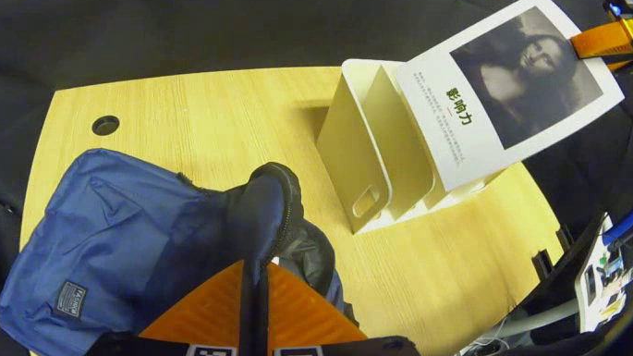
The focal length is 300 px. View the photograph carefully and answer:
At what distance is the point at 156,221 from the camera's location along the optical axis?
318mm

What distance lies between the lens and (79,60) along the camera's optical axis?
1.336ft

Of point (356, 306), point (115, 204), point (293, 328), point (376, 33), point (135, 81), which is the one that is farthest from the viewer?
point (376, 33)

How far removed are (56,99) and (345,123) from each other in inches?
24.91

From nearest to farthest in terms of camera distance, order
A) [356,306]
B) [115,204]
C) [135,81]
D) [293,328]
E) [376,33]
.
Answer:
1. [293,328]
2. [115,204]
3. [356,306]
4. [135,81]
5. [376,33]

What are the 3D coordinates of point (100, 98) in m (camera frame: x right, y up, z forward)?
(-0.463, 0.190, 0.493)

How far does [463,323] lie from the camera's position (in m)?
0.453

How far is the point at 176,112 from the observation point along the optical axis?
535 mm

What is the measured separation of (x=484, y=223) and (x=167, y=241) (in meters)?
0.628

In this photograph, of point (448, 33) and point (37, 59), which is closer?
point (37, 59)

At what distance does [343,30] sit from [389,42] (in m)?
0.161

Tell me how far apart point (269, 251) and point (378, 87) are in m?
0.443

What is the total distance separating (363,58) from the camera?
771mm

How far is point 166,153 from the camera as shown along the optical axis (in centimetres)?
48.0

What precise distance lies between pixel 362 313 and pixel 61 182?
1.569 ft

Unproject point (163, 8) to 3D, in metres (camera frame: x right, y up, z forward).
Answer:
(-0.261, 0.345, 0.395)

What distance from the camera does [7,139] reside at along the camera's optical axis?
0.407 metres

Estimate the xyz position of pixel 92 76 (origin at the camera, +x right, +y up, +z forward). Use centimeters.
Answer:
(-47.6, 24.5, 46.8)

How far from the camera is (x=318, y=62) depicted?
28.54 inches

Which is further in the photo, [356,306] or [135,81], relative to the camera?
[135,81]

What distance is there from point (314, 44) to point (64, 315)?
75.9cm

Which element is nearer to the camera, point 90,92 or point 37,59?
point 37,59

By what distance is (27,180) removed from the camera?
531 millimetres
